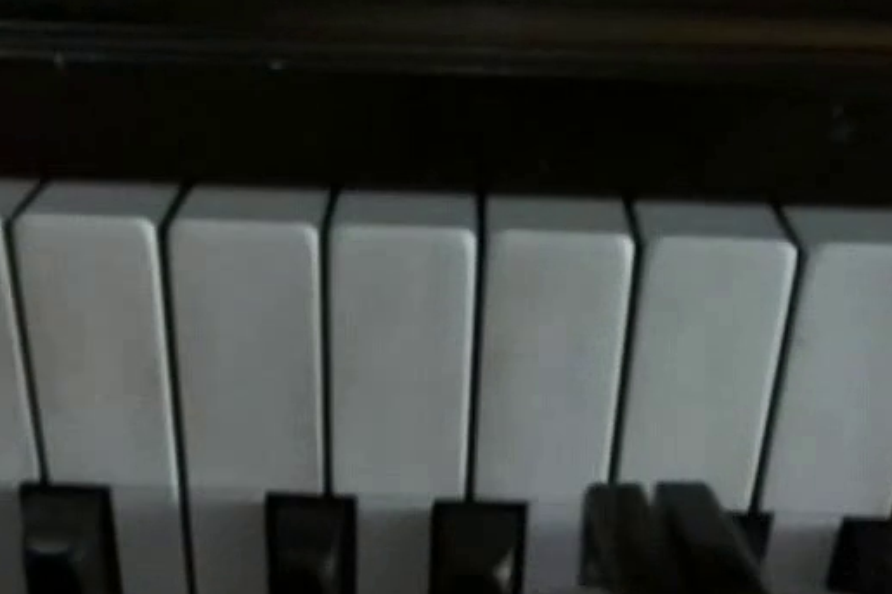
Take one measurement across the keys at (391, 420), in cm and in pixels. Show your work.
Actual span ~ 2.2 cm
Edges: (331, 420), (468, 420)
Span in pixels = 468 - 331 = 137 px
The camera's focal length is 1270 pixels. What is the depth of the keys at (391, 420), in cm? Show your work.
Depth = focal length * actual span / span in pixels = 1270 * 2.2 / 137 = 20.4 cm
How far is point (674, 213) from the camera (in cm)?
19.6
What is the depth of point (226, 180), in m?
0.203
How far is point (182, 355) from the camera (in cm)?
19.8
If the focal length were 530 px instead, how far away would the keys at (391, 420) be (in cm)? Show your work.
Depth = focal length * actual span / span in pixels = 530 * 2.2 / 137 = 8.5 cm
